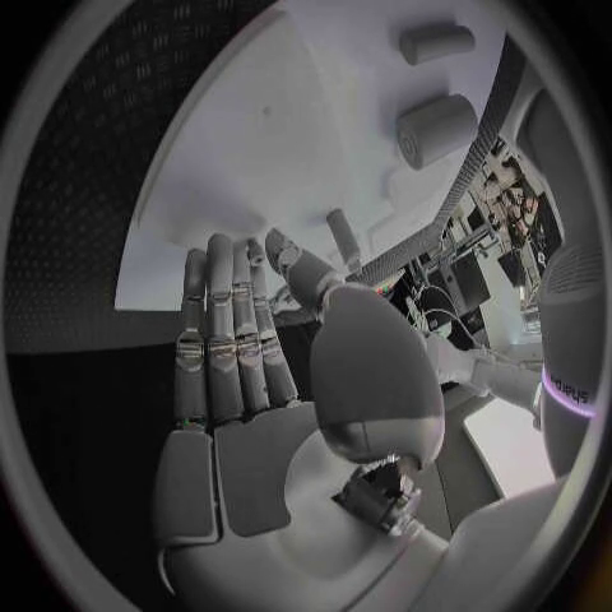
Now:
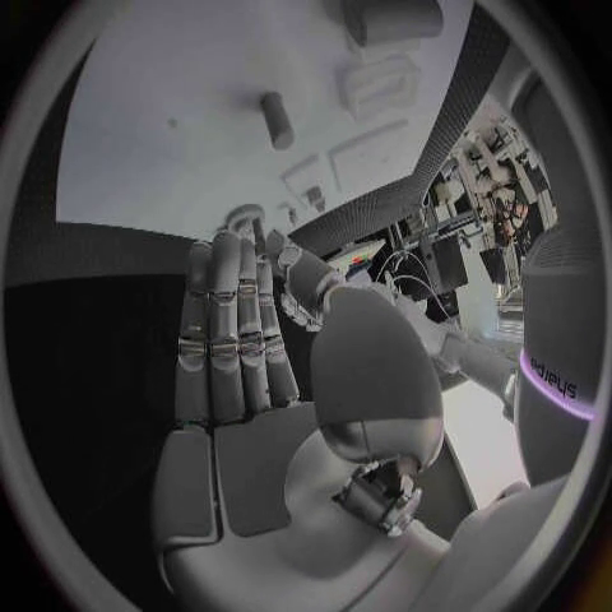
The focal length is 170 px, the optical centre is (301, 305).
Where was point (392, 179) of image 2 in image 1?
[414, 230]
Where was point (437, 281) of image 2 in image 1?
[461, 302]
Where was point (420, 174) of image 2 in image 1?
[439, 218]
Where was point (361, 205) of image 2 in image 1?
[387, 255]
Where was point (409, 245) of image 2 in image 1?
[429, 270]
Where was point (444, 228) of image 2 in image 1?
[461, 247]
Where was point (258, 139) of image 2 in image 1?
[311, 234]
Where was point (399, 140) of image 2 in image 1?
[422, 204]
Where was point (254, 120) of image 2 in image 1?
[311, 221]
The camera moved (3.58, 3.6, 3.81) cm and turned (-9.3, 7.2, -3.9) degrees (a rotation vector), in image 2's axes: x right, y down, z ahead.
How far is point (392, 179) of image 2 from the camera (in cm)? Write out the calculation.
Match in image 1: (414, 230)
Lens distortion: too large to triangulate
Depth ≈ 27.9 cm
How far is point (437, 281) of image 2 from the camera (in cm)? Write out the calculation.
Match in image 1: (461, 302)
Lens distortion: too large to triangulate
Depth ≈ 98.1 cm
